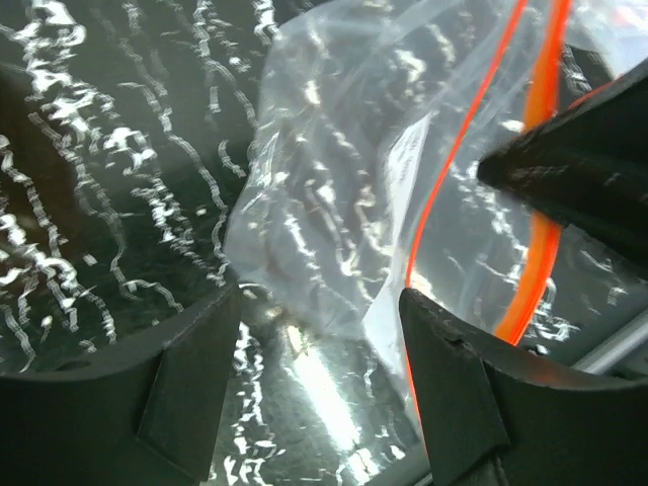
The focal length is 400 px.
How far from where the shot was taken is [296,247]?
1.247 feet

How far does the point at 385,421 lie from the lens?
369 millimetres

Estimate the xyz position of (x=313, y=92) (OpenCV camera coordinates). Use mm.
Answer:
(-13, -162, 413)

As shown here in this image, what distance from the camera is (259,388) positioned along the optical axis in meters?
0.350

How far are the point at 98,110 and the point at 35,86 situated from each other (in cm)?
5.7

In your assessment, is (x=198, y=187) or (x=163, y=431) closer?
(x=163, y=431)

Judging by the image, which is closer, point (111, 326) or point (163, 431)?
point (163, 431)

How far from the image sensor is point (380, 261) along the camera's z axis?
39.5 cm

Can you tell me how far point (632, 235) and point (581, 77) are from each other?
0.483 m

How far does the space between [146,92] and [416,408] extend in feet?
1.310

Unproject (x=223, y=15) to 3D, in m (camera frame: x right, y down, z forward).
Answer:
(-0.107, -0.241, 0.407)

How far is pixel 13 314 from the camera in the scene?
0.320 metres

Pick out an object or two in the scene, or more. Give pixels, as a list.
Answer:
- clear bag (334, 182)

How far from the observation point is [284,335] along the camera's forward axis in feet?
1.191

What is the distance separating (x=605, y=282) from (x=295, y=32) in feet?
1.469

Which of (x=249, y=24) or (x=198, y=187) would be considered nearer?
(x=198, y=187)

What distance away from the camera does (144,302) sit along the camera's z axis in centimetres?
34.3

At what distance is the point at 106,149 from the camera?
359 mm
